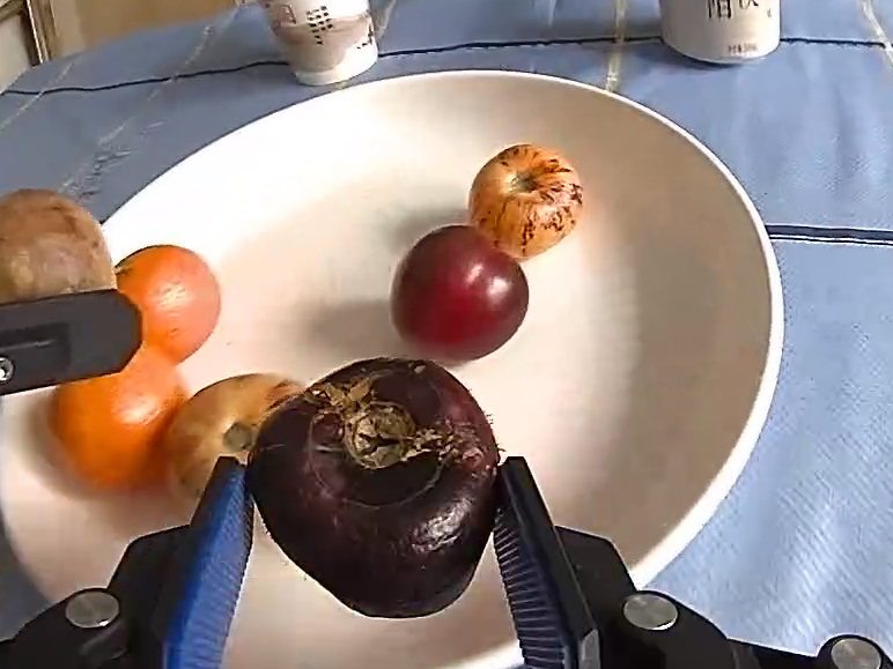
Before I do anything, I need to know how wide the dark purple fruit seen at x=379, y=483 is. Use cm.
4.1 cm

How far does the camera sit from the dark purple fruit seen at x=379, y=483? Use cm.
11.3 cm

